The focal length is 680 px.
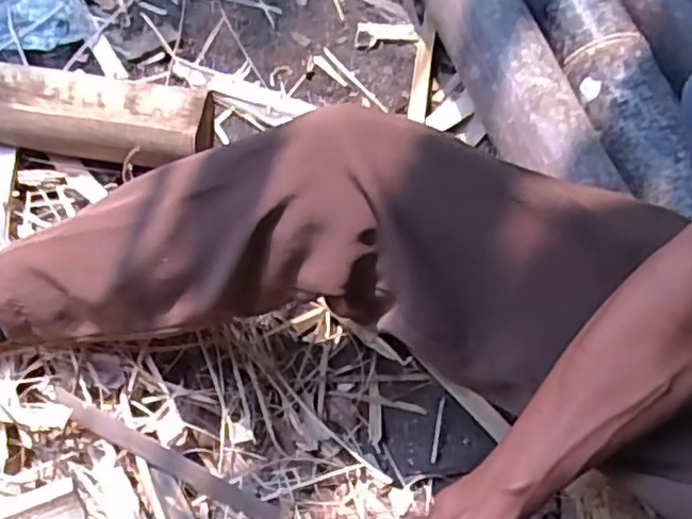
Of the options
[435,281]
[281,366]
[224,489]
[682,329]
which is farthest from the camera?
[281,366]

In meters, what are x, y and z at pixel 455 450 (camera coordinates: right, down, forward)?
(0.102, 0.182, 0.648)

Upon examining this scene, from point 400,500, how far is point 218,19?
584mm

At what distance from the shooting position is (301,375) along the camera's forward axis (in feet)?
2.135

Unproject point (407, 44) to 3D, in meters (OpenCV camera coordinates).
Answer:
(0.071, -0.258, 0.850)

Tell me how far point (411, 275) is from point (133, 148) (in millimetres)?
351

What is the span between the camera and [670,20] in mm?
735

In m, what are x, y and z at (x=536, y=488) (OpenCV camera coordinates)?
(0.117, 0.143, 0.428)

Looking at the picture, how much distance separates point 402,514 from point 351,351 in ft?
0.521

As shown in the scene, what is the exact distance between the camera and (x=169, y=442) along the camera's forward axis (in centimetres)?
58.5

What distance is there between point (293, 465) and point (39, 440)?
0.229m

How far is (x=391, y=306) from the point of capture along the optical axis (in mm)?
490

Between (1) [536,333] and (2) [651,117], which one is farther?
(2) [651,117]

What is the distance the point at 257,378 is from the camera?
24.84 inches

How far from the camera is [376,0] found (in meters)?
0.889

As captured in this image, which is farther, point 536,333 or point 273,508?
point 273,508

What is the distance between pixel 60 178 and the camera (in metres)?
0.684

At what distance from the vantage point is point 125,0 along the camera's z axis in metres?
0.833

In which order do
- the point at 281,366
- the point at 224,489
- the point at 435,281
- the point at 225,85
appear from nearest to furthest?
the point at 435,281, the point at 224,489, the point at 281,366, the point at 225,85

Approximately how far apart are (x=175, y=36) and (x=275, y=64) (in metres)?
0.127

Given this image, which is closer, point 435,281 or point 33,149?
point 435,281

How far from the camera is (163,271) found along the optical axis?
49.1 cm

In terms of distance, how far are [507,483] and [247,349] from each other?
29.0 centimetres
